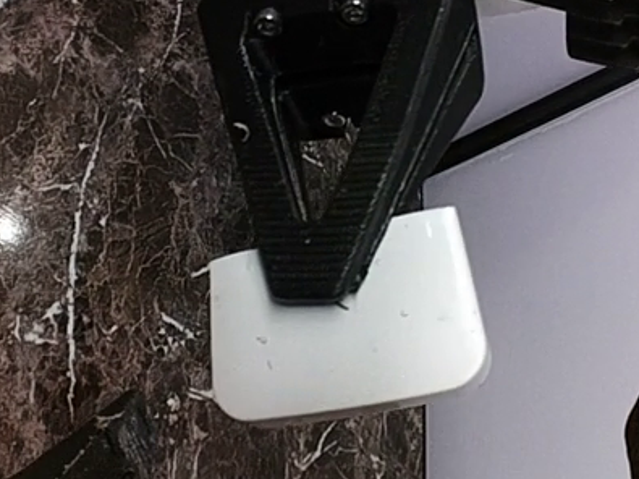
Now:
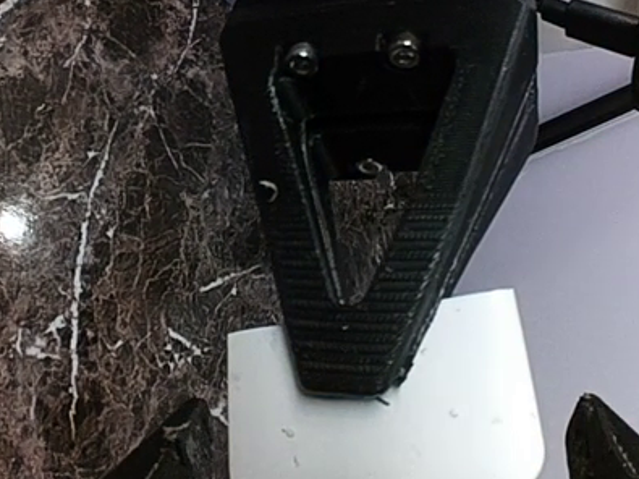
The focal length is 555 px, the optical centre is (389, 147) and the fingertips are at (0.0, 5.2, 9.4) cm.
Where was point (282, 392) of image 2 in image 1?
[256, 305]
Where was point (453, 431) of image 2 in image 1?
[405, 328]
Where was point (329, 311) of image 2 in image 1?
[293, 228]
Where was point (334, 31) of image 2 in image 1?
out of view
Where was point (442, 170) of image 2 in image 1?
[387, 105]
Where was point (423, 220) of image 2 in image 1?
[372, 148]
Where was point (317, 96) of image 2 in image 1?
[284, 55]
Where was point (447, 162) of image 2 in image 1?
[391, 98]
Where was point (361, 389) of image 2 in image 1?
[322, 293]
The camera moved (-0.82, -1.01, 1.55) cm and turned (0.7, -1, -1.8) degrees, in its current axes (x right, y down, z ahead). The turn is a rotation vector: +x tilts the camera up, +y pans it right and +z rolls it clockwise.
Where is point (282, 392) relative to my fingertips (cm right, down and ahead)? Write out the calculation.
Same point in image 1: (256, 305)
Lens distortion: too large to triangulate
Estimated depth ≈ 8.9 cm
Right of the camera ≈ -1.9 cm
Down from the camera ≈ 4.3 cm
Offset = (right, down, depth) - fingertips = (-1.9, 4.3, 8.9) - (0.0, 5.2, 9.4) = (-1.9, -0.9, -0.5) cm
If I closed now, would that point be between the fingertips? maybe
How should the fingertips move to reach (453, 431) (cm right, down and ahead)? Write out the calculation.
Same point in image 1: (405, 328)
Lens distortion: too large to triangulate
Estimated depth ≈ 8.0 cm
Right of the camera ≈ 1.0 cm
Down from the camera ≈ 4.5 cm
Offset = (right, down, depth) - fingertips = (1.0, 4.5, 8.0) - (0.0, 5.2, 9.4) = (1.0, -0.7, -1.4) cm
If I closed now, would that point be between the fingertips? maybe
